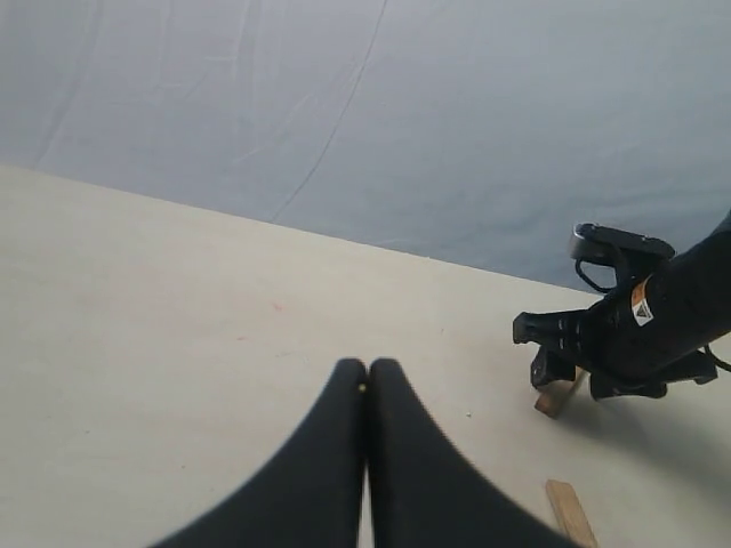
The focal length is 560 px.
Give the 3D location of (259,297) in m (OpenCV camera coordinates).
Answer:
(-0.099, 0.047, 0.538)

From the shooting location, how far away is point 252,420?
39.4cm

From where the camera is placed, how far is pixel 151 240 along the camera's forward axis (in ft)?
1.932

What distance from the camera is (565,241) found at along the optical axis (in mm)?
840

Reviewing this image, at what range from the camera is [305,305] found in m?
0.545

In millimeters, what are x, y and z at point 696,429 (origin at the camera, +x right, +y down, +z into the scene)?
(299, 163, 510)

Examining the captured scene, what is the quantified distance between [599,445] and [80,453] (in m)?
0.381

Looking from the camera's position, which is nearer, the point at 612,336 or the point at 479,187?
the point at 612,336

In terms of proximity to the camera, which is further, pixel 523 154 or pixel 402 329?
pixel 523 154

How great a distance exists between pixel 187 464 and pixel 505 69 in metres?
0.606

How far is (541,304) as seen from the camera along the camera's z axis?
67.0cm

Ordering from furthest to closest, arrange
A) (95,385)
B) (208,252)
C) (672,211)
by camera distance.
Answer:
(672,211)
(208,252)
(95,385)

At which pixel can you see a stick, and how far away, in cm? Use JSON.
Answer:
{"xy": [570, 515], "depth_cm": 38.2}

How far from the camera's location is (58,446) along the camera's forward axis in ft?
1.112

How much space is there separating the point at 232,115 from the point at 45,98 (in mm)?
229

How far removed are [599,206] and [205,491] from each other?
0.681 meters

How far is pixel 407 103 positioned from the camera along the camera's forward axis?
0.743 meters

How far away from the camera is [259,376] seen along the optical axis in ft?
1.433
